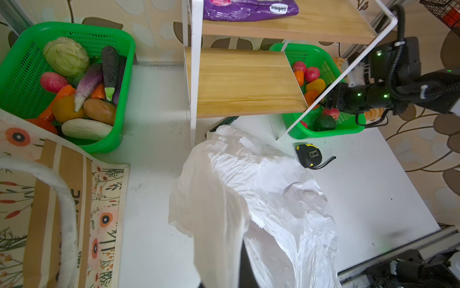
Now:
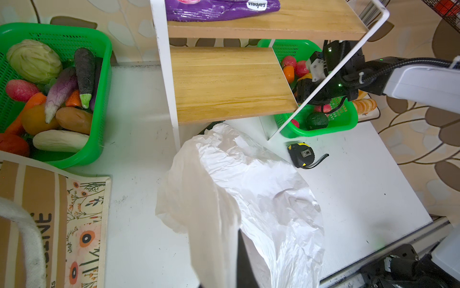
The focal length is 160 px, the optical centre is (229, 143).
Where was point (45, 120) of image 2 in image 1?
[74, 109]
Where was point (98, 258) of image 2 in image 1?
[114, 239]
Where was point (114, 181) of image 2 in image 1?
[132, 170]
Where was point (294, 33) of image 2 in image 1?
[309, 34]
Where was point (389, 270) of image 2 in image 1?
[394, 273]
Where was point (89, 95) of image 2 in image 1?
[113, 89]
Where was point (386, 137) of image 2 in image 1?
[393, 144]
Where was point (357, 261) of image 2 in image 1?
[362, 262]
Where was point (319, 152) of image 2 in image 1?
[326, 154]
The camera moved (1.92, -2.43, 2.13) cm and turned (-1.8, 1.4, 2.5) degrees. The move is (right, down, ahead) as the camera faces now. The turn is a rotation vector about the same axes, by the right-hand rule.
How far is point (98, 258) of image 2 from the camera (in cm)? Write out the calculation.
Match in image 1: (114, 239)
Lens distortion: small, but non-square pixels can throw off triangulation
Depth by eye ~ 32.8 cm
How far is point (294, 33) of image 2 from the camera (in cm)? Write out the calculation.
Match in image 1: (309, 34)
Lens distortion: small, but non-square pixels can throw off triangulation
Depth by eye ~ 20.0 cm
